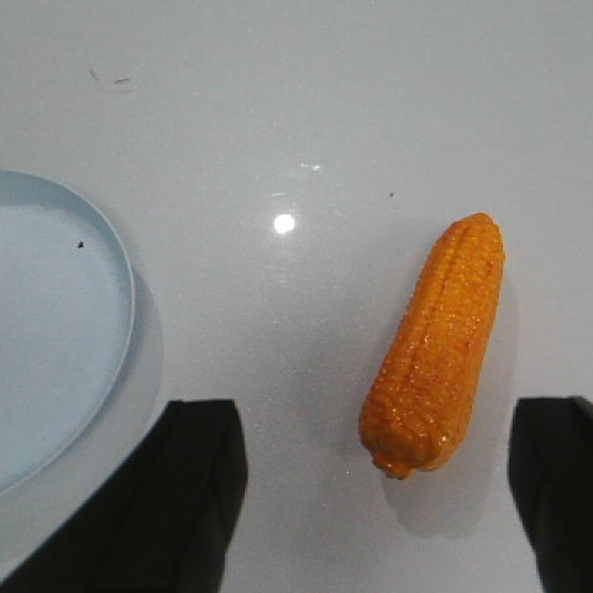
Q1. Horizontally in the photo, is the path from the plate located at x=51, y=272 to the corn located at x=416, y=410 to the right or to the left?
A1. right

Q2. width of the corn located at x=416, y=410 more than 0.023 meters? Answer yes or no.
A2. Yes.

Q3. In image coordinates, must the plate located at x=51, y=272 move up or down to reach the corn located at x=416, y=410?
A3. down

